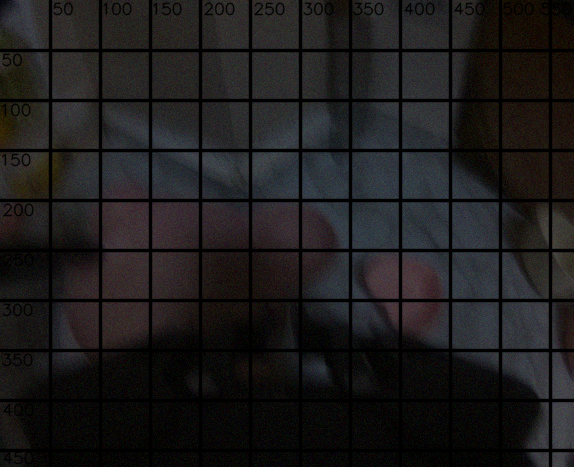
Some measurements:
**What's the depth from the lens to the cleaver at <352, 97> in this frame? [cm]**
28.7 cm.

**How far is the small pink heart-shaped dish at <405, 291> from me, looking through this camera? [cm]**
21.7 cm.

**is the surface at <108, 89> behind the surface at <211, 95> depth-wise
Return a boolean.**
True

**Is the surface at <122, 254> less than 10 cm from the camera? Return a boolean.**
False

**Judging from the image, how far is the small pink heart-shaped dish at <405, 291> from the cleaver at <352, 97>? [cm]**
23.5 cm.

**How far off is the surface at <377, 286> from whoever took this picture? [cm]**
21.9 cm.

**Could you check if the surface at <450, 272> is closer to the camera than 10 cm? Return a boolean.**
False

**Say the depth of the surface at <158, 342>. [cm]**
7.7 cm.

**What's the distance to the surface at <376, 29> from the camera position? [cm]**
25.0 cm.

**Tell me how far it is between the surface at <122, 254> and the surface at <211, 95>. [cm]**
15.5 cm.

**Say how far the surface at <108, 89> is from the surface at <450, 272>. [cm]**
57.4 cm.

